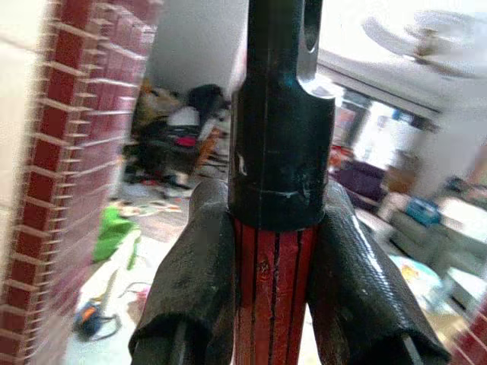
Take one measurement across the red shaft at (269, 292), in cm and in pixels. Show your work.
Real size: about 1.6 cm
Edge pixels: (240, 292), (305, 292)
Apparent size = 305 - 240 = 65 px
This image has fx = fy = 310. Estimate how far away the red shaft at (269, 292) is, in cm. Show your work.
Distance from the camera = focal length * real size / apparent size = 310 * 1.6 / 65 = 7.6 cm
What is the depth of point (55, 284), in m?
0.472
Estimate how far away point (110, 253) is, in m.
0.991
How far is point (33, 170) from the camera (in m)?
0.394
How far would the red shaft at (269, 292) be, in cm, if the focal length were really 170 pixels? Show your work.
Distance from the camera = focal length * real size / apparent size = 170 * 1.6 / 65 = 4.2 cm
